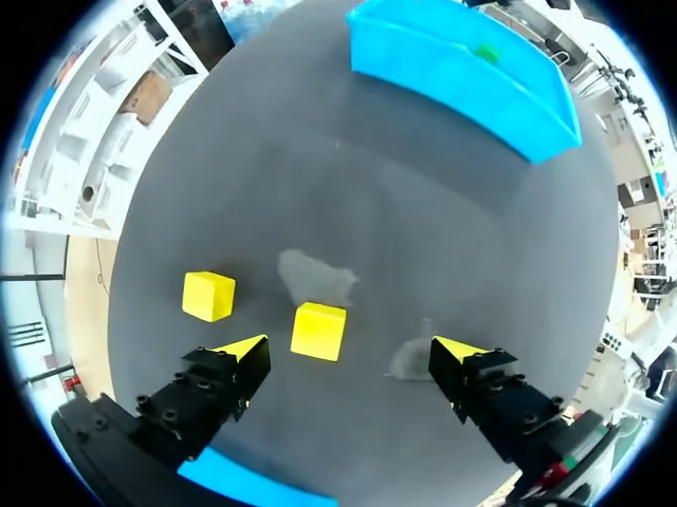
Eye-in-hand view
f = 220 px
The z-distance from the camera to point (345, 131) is 166 millimeters.
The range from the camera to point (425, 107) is 167 millimeters.
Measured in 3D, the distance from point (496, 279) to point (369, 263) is 113 millimeters.
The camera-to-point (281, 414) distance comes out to 158 millimeters.
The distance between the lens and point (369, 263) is 162 millimeters.
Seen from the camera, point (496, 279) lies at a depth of 161 millimeters.
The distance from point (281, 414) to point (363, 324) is 116 millimeters.
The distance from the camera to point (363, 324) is 160 millimeters.
